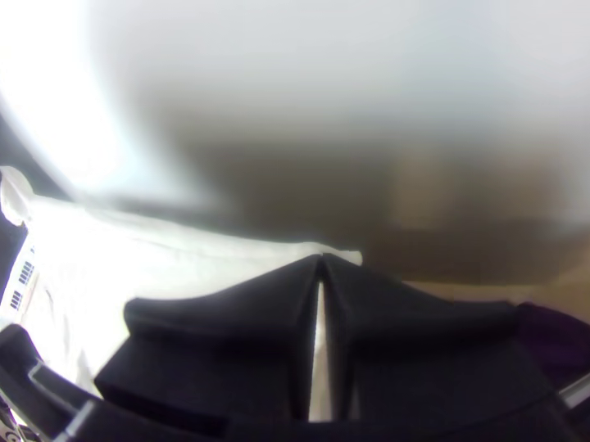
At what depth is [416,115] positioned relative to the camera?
0.24 m

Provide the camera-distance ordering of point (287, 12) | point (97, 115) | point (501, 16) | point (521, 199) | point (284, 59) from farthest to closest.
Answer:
point (97, 115)
point (521, 199)
point (284, 59)
point (287, 12)
point (501, 16)

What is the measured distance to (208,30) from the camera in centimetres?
22.7

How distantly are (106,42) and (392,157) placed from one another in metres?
0.42

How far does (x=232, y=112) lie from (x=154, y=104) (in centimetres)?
13.7

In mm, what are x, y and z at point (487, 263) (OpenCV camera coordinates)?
(343, 89, 421)

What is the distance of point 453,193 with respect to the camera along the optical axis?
1.039 feet

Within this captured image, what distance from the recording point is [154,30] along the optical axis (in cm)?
23.8

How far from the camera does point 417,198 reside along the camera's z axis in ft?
1.13

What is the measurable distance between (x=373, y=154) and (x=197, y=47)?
0.765 feet

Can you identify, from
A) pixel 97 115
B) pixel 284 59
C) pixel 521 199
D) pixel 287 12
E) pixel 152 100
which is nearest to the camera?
pixel 287 12

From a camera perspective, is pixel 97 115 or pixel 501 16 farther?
pixel 97 115

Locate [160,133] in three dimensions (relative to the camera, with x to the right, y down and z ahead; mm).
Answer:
(-221, -135, 403)

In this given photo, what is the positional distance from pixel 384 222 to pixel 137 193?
57.8 centimetres

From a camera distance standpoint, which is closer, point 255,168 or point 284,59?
point 284,59

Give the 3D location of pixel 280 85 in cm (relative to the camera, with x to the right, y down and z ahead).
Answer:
(-1.7, -13.8, 26.5)

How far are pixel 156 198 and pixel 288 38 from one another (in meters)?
0.52

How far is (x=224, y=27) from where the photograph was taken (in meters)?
0.22

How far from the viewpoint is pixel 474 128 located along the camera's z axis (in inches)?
9.04

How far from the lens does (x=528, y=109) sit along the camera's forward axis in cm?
18.3

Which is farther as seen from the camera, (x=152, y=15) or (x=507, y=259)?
(x=507, y=259)

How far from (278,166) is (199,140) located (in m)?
0.13

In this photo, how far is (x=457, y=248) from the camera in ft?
1.35
